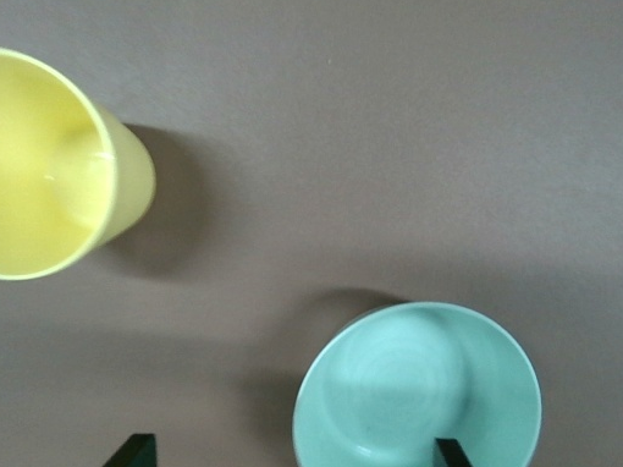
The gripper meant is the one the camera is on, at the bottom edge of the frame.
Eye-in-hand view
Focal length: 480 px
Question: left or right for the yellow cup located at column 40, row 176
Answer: Relative to my fingers, the yellow cup located at column 40, row 176 is on my left.

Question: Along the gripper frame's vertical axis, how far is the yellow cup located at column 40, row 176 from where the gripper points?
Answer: The up/down offset of the yellow cup located at column 40, row 176 from the tool axis, in the gripper's frame, is 109 mm up.

